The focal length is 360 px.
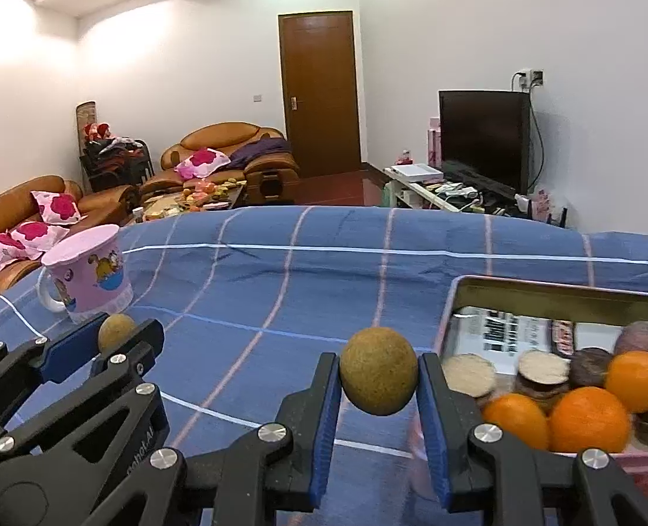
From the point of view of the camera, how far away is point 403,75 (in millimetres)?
2800

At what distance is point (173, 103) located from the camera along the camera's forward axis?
3.75 metres

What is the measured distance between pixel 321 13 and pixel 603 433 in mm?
4671

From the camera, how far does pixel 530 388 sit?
16.6cm

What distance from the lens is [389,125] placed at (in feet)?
11.06

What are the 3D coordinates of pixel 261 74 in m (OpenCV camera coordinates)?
(-0.800, -2.210, 3.818)

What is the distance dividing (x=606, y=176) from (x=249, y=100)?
3.84 metres

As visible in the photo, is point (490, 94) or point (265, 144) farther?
point (265, 144)

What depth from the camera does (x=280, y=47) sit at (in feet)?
12.23

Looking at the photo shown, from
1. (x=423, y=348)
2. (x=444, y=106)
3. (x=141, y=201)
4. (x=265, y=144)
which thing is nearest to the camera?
(x=423, y=348)

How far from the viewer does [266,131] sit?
3759 millimetres

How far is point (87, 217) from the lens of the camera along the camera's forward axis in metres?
2.67

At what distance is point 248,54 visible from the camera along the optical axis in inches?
145.53

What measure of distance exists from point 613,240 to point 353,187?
12.199ft

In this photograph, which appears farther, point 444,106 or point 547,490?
point 444,106

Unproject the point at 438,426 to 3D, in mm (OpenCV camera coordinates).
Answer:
(27, 39, 77)

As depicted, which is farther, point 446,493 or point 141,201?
point 141,201

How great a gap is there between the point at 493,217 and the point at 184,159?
377.4cm

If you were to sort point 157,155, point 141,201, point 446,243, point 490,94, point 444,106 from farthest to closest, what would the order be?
point 157,155, point 141,201, point 444,106, point 490,94, point 446,243

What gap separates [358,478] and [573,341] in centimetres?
18.5

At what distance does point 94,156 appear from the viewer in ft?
11.13

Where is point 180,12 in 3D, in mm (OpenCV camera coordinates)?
(-1850, -2981, 3327)

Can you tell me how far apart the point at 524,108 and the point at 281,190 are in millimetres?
2428
